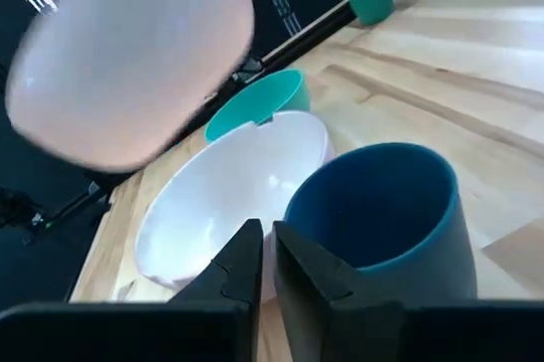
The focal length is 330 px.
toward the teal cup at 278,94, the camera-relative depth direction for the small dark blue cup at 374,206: farther
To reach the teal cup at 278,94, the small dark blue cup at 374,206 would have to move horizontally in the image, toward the left.
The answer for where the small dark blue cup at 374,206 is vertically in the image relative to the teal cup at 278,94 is down.
